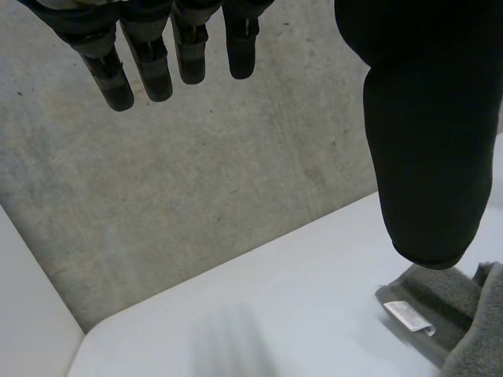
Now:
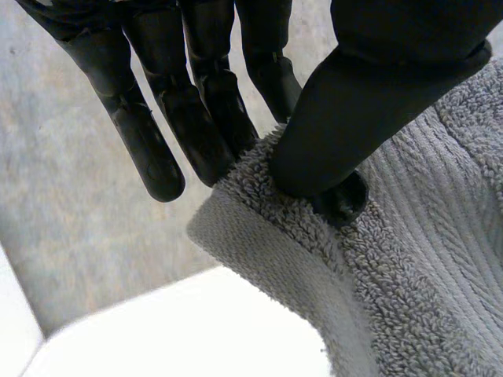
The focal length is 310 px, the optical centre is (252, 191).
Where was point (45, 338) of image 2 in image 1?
[85, 333]
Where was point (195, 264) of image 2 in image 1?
[204, 261]
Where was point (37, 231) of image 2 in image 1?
[64, 246]
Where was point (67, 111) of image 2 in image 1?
[74, 141]
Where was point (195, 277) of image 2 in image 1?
[205, 274]
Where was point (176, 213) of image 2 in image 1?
[182, 218]
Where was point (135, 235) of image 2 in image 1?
[148, 242]
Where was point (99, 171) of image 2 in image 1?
[109, 190]
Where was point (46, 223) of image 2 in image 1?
[71, 239]
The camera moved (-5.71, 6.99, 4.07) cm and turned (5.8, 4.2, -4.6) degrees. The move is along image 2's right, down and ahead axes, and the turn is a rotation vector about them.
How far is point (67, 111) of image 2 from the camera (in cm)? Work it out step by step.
In image 1: (74, 141)
Lens distortion: small
Corrected for the turn = (74, 141) rotated by (-5.8, -4.2, 4.6) degrees = (49, 156)
Disparity in y = 156 - 111 = 45 px
Pixels from centre = 156 - 191 = -35 px
Depth = (focal length · move down - pixels from centre · move ahead) / disparity = (310 · 6.99 - (-35) · 4.07) / 45 = (2166.9 - (-142.45)) / 45 = 2309.35 / 45 = 51.3 cm
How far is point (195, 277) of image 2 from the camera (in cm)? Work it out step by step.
In image 1: (205, 274)
Lens distortion: small
Corrected for the turn = (205, 274) rotated by (-5.8, -4.2, 4.6) degrees = (171, 305)
Disparity in y = 305 - 277 = 28 px
Pixels from centre = 305 - 191 = 114 px
Depth = (focal length · move down - pixels from centre · move ahead) / disparity = (310 · 6.99 - 114 · 4.07) / 28 = (2166.9 - 463.98) / 28 = 1702.92 / 28 = 60.8 cm
